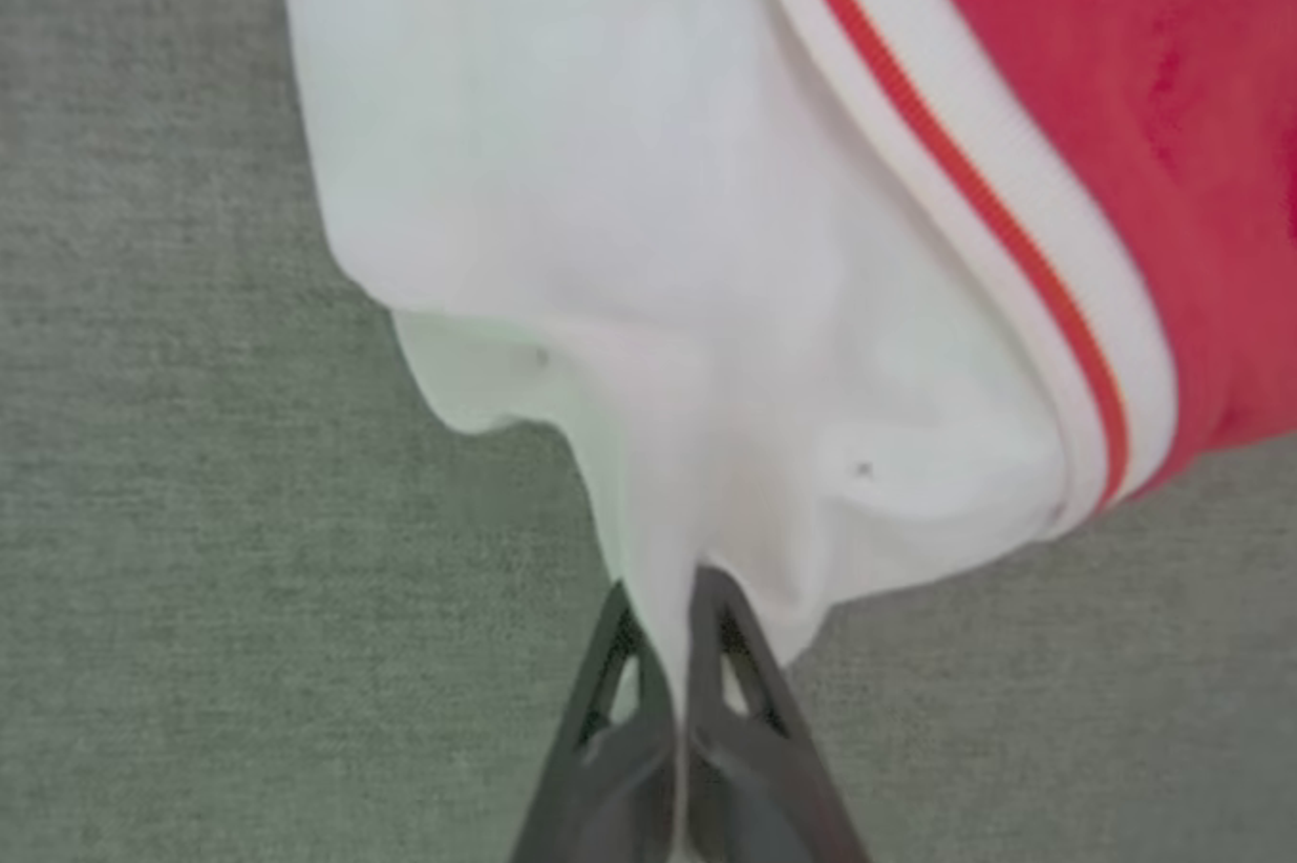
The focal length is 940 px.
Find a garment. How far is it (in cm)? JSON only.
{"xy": [1296, 84], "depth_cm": 11.3}
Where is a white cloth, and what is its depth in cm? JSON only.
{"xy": [549, 180], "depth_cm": 10.2}
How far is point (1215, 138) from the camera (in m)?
0.113
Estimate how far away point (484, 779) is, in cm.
13.2
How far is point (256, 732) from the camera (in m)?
0.124
